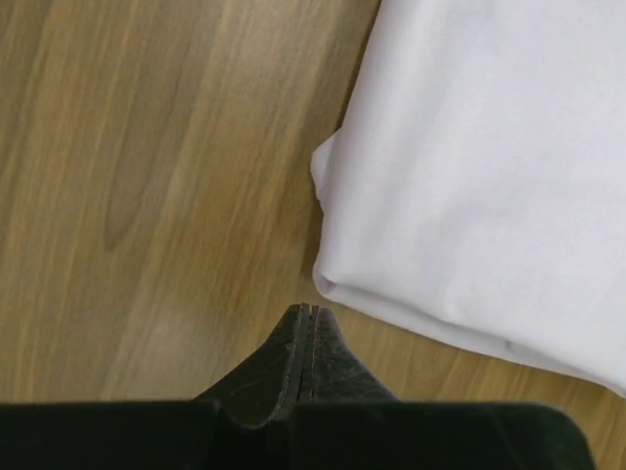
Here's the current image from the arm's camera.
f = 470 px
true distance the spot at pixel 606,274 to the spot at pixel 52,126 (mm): 223
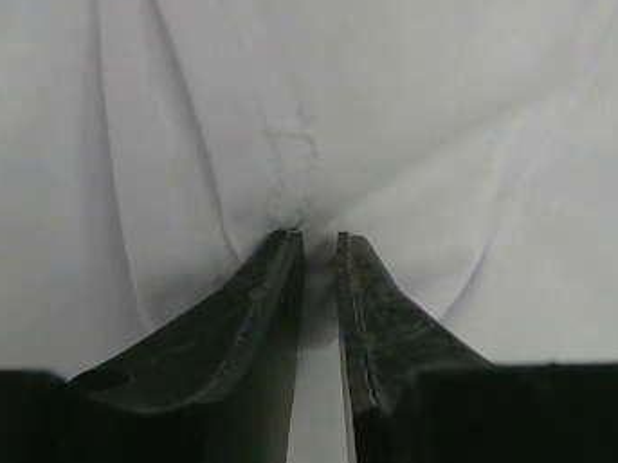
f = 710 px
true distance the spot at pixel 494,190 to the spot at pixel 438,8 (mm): 44
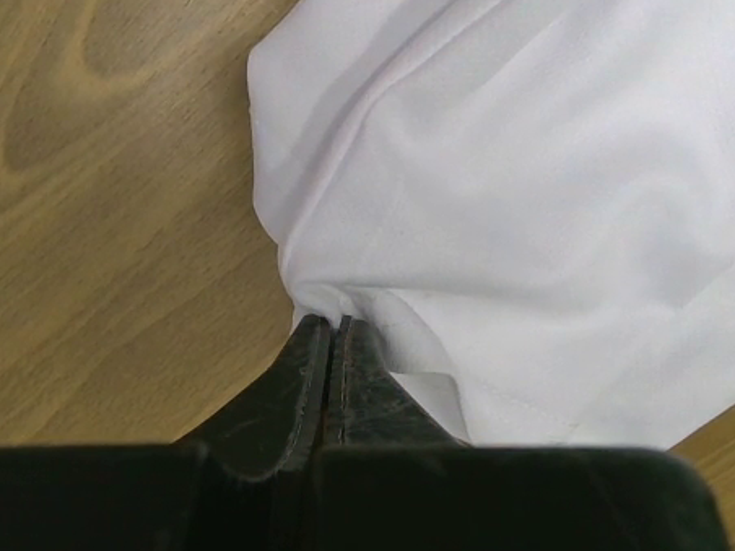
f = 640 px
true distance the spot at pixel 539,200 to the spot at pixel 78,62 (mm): 123
